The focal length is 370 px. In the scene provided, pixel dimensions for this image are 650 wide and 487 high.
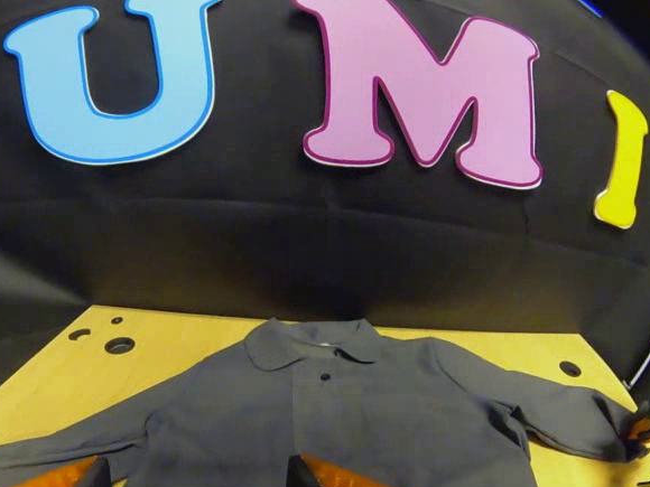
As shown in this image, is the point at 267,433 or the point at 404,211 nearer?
the point at 267,433

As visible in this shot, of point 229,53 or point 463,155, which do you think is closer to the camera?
point 229,53

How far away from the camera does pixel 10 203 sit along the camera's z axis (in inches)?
17.31

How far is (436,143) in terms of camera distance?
45.2 cm

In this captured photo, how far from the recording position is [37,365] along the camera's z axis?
1.338 feet

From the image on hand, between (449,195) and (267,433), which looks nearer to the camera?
(267,433)

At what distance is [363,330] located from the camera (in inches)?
22.66

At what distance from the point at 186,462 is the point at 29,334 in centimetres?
56.5

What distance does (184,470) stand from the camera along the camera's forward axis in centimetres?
25.9

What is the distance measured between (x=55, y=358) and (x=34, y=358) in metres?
0.05

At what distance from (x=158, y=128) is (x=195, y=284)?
0.30 m

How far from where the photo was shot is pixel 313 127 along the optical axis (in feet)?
1.44

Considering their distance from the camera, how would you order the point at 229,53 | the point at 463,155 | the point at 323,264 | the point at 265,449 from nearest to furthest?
the point at 265,449, the point at 229,53, the point at 463,155, the point at 323,264

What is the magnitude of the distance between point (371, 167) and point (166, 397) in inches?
16.97

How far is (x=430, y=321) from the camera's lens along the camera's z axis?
620mm

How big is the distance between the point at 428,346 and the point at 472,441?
223 millimetres

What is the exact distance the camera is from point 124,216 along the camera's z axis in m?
0.48

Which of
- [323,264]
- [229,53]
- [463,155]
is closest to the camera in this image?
[229,53]

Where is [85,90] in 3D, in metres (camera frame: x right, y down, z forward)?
(-0.297, -0.264, 0.378)

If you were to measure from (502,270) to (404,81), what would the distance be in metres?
0.37

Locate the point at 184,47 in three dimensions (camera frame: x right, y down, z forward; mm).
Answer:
(-146, -296, 375)

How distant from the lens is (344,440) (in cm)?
33.5

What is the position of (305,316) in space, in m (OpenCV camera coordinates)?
(-0.031, 0.140, 0.602)
